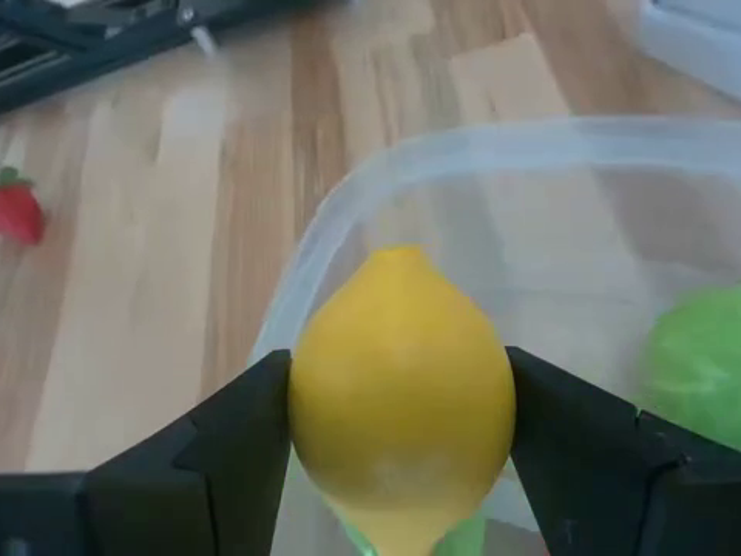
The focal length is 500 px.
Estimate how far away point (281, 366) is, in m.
0.095
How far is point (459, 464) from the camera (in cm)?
8.0
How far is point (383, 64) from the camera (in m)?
0.276
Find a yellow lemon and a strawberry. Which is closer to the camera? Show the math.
Yellow lemon: pixel (402, 380), depth ~ 7.9 cm
Strawberry: pixel (8, 210), depth ~ 28.2 cm
Depths: 7.9 < 28.2
Answer: yellow lemon
